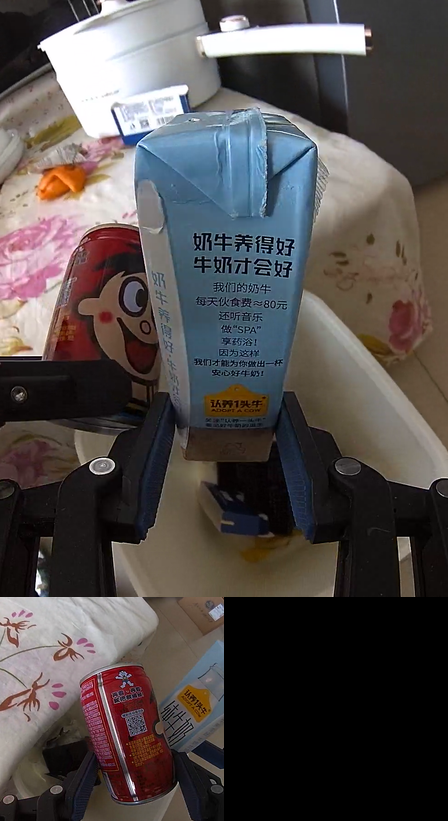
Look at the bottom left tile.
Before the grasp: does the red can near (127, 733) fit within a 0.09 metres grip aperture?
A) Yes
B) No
A)
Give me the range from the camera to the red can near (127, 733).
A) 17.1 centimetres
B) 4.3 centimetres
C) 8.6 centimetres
C)
